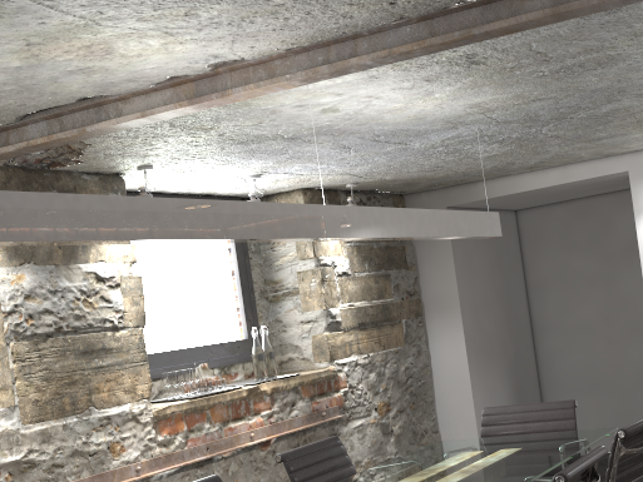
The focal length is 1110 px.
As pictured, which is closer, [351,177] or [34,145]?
[34,145]

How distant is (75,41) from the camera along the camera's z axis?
294cm

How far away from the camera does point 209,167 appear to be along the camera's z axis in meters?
5.36

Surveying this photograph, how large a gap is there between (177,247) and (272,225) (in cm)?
281

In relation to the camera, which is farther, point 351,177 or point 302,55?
point 351,177

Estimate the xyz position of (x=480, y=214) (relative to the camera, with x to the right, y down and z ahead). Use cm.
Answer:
(70, -12, 486)

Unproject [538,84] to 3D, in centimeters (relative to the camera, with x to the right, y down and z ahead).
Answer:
(84, -61, 430)

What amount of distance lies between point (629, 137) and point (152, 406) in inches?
121

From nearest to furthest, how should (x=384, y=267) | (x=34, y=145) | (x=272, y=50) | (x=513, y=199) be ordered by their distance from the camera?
(x=272, y=50), (x=34, y=145), (x=384, y=267), (x=513, y=199)

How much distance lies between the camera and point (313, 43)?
324 cm

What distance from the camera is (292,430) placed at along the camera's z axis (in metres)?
6.03

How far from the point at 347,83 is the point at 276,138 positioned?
987 mm

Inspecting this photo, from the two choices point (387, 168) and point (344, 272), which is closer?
point (387, 168)

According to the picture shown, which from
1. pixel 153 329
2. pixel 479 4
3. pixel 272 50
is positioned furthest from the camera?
pixel 153 329

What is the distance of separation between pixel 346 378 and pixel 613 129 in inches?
84.8

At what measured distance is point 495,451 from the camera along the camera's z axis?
4.61 meters

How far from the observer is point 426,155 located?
594 centimetres

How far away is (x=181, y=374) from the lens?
5.50 m

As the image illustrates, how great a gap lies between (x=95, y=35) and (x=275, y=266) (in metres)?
3.93

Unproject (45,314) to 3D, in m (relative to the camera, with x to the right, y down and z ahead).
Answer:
(-1.12, 0.31, 4.66)

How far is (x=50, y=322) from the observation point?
4668 millimetres

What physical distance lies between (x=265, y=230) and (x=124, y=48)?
67 centimetres

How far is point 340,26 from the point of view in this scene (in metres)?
3.10
